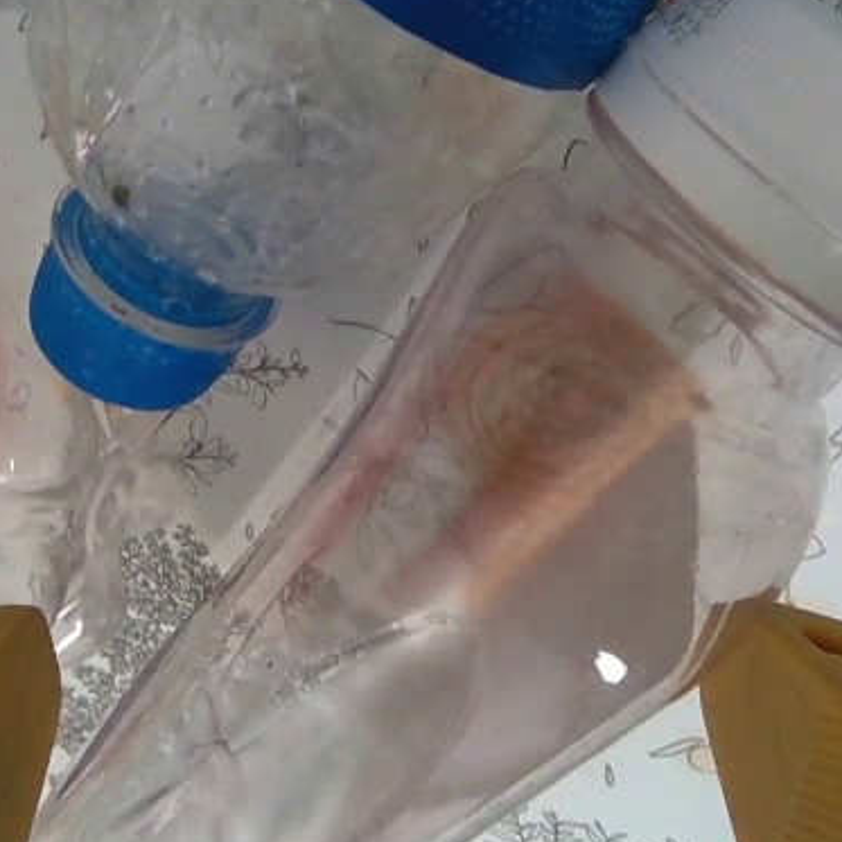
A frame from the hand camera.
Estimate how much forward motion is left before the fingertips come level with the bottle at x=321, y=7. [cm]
0.8 centimeters
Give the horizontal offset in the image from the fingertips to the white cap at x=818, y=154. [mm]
35 millimeters to the right
